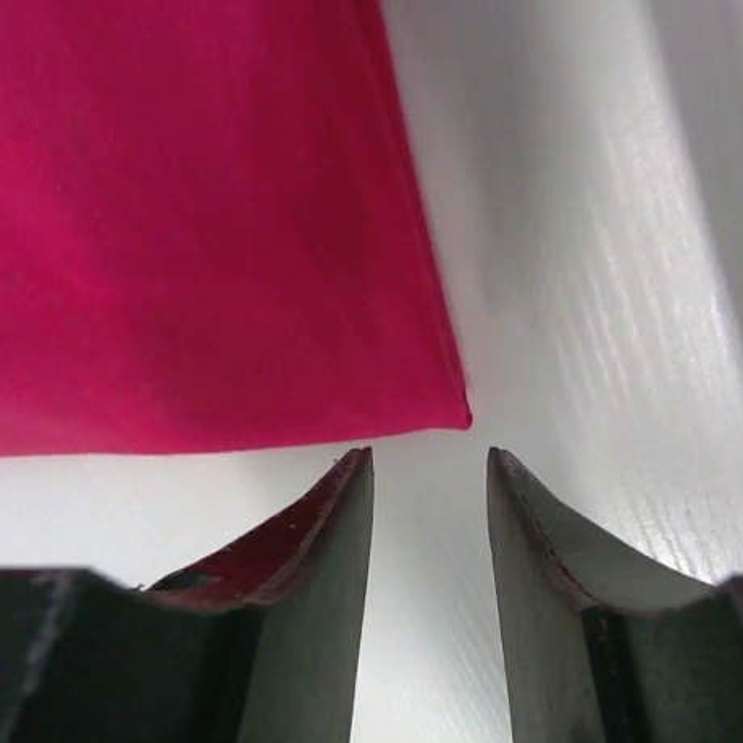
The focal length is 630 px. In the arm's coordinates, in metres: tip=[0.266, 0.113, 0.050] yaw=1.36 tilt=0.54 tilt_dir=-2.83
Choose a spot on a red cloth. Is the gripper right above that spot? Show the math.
Red cloth: at (170, 243)
Spot straight below the gripper: (464, 403)
Gap right in the image ~ -0.083 m
Gap up in the image ~ 0.043 m
Image right, in the arm's axes = (cos(yaw), sin(yaw)) = (cos(1.36), sin(1.36)) = (0.209, 0.978)
Image up, in the arm's axes = (-sin(yaw), cos(yaw)) = (-0.978, 0.209)
Move = gap right * image right + gap up * image up = -0.083 * (0.209, 0.978) + 0.043 * (-0.978, 0.209) = (-0.059, -0.072) m
Goal = tip + move = (0.266, 0.113) + (-0.059, -0.072) = (0.207, 0.041) m
Length of the move = sqrt((-0.059)**2 + (-0.072)**2) = 0.093 m
Lined up (within 0.02 m)? 0.093 >= 0.02, so no
